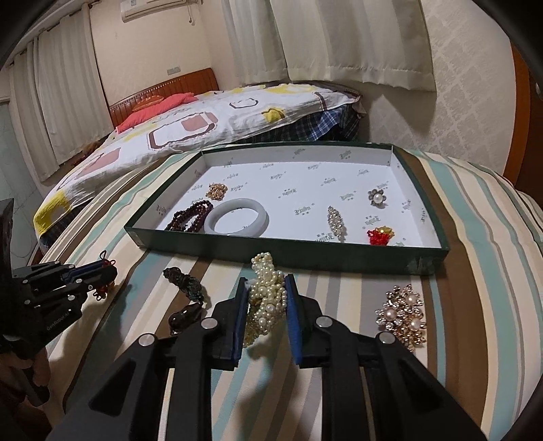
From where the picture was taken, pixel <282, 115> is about 67.3cm away.
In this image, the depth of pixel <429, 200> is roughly 15.4cm.
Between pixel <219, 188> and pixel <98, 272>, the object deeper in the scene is pixel <219, 188>.
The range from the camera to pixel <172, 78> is 185.3cm.
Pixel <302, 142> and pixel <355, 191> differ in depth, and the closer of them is pixel <355, 191>.
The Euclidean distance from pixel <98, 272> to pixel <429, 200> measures 33.1cm.
